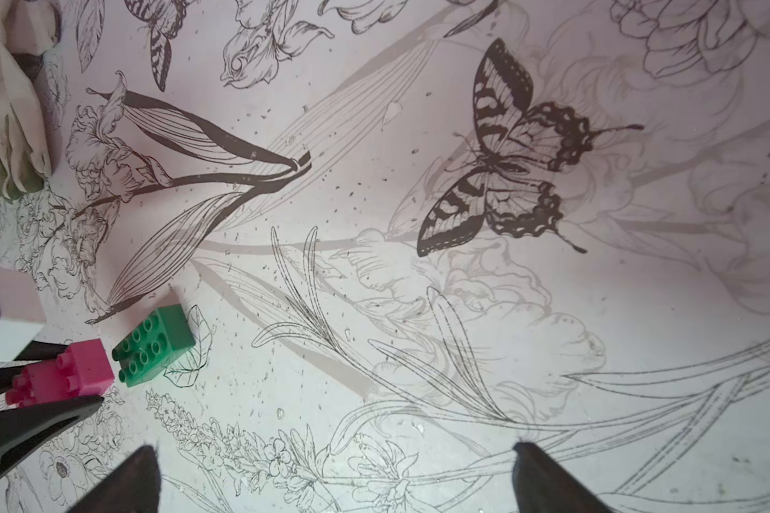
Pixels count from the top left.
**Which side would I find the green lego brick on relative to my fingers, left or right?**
From what I can see, left.

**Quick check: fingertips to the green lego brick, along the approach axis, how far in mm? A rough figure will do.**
Roughly 136mm ahead of the tips.

